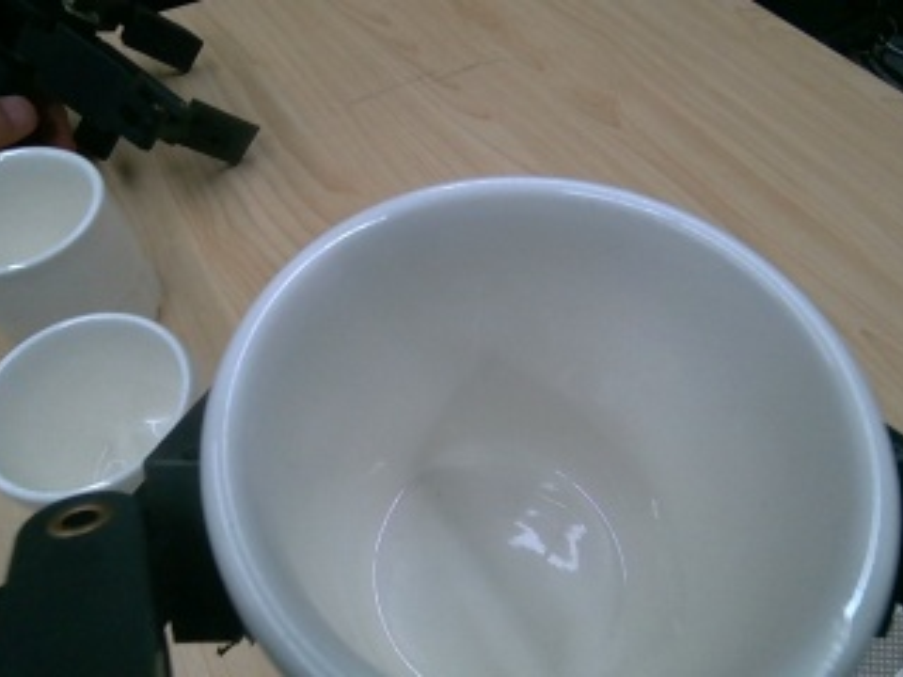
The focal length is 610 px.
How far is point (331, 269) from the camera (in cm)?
8.3
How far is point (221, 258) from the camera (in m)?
0.297
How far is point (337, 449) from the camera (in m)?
0.093
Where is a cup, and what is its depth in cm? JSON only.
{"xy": [551, 435], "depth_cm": 11.2}
